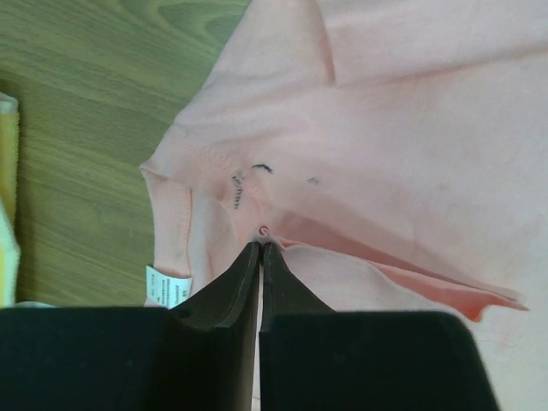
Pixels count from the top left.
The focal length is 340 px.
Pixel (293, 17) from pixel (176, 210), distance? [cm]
12.7 cm
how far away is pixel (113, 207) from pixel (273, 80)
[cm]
13.5 cm
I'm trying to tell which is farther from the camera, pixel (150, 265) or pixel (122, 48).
pixel (150, 265)
